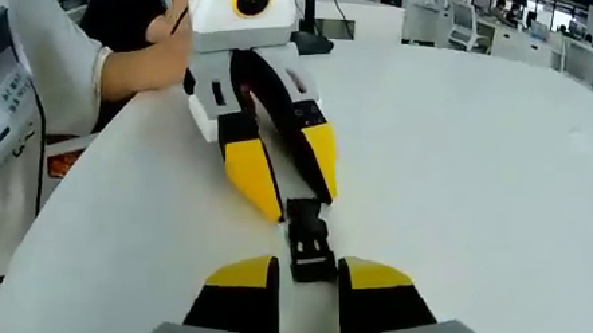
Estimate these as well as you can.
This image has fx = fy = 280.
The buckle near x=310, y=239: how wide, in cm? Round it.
2 centimetres
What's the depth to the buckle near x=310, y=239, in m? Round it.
0.14 metres
